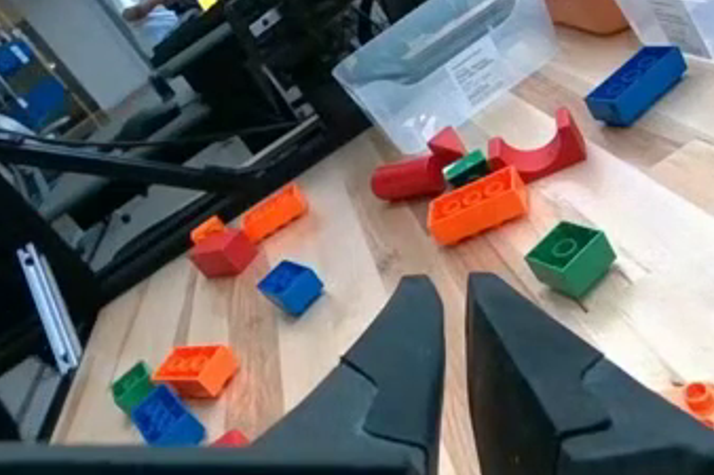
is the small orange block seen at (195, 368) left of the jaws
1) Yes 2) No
1) Yes
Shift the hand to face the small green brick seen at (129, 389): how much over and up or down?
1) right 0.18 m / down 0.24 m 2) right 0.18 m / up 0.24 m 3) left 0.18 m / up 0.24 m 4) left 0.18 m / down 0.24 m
4) left 0.18 m / down 0.24 m
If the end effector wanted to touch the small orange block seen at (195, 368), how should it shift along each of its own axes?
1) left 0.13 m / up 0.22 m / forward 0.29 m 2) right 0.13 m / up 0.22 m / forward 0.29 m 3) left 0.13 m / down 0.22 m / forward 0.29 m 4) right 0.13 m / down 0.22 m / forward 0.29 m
3) left 0.13 m / down 0.22 m / forward 0.29 m
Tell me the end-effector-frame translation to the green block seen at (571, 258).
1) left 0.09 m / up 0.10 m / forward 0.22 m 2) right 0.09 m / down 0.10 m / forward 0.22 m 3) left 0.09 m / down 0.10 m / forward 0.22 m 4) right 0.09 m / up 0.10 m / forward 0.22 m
2) right 0.09 m / down 0.10 m / forward 0.22 m
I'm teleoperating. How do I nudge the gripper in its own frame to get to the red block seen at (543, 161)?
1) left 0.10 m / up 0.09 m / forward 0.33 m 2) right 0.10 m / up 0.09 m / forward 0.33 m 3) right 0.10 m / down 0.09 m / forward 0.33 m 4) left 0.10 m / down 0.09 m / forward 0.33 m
3) right 0.10 m / down 0.09 m / forward 0.33 m
